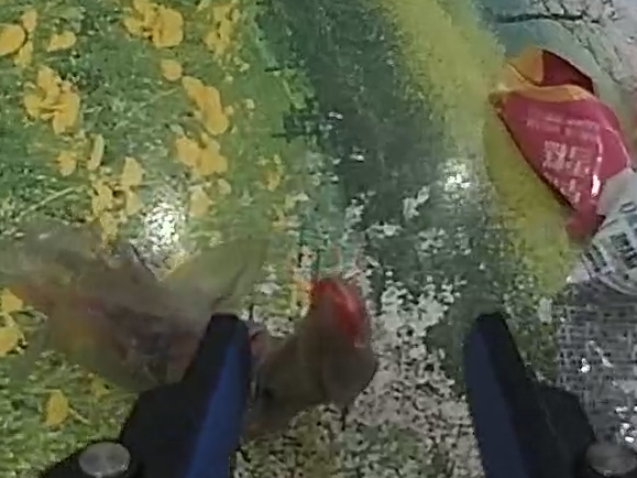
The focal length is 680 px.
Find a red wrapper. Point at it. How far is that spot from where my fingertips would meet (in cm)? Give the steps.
Where the fingertips would meet: pixel (358, 332), depth ≈ 13.1 cm
Red wrapper: pixel (573, 141), depth ≈ 21.1 cm
Forward = object depth − fingertip depth = 21.1 − 13.1 = 8.0 cm
Right of the fingertips ≈ 7.0 cm
Down from the fingertips ≈ -3.9 cm
Straight-line distance = √(forward² + right² + down²) = √(8.0² + 7.0² + (-3.9)²) = 11.3 cm
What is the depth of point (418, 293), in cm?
18.9
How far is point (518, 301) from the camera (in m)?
0.192
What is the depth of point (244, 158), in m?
0.211
